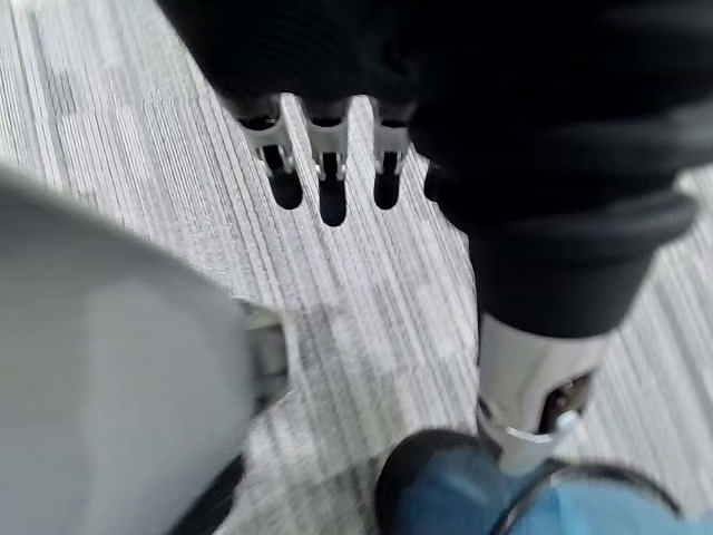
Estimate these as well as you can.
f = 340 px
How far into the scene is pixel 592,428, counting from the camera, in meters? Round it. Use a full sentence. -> Pixel 592,428 appears at a camera distance of 0.49 m.
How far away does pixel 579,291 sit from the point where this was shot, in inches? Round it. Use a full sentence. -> In camera coordinates, pixel 579,291 has a depth of 2 in.
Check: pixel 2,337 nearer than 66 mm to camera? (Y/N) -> N
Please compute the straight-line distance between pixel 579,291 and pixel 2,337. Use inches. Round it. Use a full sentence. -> A straight line from pixel 579,291 to pixel 2,337 would be 6 in long.
